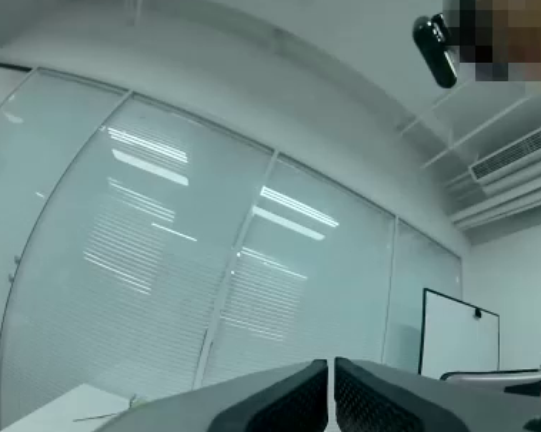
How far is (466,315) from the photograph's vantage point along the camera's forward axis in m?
1.03

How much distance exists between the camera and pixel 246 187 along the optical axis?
130.6 cm

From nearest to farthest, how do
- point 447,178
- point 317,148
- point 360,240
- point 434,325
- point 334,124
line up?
point 434,325 < point 360,240 < point 317,148 < point 334,124 < point 447,178

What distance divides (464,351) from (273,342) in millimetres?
1346

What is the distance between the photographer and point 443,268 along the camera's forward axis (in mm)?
1537

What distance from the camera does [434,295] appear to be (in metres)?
1.05

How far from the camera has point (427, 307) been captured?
1.00m

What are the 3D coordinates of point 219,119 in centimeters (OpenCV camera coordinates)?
(-34.1, -62.5, 139.1)

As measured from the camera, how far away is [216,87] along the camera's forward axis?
1.51 m

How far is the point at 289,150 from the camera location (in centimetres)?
147.6

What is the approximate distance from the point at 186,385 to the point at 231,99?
174.0 centimetres

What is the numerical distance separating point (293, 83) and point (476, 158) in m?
1.99

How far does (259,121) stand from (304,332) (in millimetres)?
1392

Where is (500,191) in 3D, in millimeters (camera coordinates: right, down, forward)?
(2063, -330, 1314)

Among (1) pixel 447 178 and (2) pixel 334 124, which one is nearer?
(2) pixel 334 124

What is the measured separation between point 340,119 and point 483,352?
7.620ft

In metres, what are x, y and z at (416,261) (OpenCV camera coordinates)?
(1.175, 0.347, 1.462)

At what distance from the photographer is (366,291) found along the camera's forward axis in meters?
1.24

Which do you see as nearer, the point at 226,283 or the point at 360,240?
the point at 226,283

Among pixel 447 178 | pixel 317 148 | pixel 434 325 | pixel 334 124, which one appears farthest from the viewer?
pixel 447 178

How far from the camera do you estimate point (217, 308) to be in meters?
0.98

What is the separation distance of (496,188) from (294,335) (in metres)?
2.15

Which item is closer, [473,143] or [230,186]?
[230,186]
